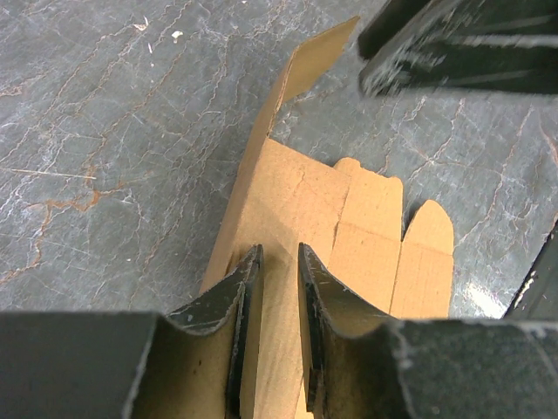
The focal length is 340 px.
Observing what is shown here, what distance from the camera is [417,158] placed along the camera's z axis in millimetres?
295

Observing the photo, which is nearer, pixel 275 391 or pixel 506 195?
pixel 275 391

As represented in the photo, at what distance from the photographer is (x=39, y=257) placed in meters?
0.203

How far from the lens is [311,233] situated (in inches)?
6.44

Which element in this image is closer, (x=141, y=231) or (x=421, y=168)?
(x=141, y=231)

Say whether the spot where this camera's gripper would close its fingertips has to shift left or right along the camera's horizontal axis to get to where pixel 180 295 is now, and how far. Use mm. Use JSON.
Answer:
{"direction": "left", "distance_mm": 65}

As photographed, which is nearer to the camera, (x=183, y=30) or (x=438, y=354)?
(x=438, y=354)

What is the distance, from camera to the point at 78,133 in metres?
0.221

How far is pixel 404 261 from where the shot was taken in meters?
0.271

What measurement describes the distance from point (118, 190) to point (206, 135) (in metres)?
0.070

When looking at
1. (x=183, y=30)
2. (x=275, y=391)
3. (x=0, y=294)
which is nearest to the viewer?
(x=275, y=391)

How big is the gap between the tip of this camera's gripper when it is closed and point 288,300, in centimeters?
2.2

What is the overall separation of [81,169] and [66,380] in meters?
0.222

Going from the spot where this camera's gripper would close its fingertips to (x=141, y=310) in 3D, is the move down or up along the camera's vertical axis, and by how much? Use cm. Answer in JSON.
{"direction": "down", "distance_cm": 4.3}

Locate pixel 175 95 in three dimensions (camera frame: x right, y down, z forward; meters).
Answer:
(-0.078, -0.082, 0.244)

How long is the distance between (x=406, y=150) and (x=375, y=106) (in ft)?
0.154

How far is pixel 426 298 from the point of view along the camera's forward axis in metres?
0.271

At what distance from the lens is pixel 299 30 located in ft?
0.933

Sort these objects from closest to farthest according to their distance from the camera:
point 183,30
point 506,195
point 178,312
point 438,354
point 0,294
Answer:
point 438,354 → point 178,312 → point 0,294 → point 183,30 → point 506,195

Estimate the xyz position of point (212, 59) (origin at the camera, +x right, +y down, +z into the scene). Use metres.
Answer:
(-0.055, -0.114, 0.257)

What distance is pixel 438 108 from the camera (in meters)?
0.313

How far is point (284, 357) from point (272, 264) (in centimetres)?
4.1

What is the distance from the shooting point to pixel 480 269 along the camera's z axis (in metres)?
0.294

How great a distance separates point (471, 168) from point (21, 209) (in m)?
0.349

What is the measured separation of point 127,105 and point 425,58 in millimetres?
191

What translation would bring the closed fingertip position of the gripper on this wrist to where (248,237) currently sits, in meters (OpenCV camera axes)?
(-0.014, -0.007, 0.003)

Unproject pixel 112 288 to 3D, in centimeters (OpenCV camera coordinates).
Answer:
(-10.7, 4.9, 21.1)
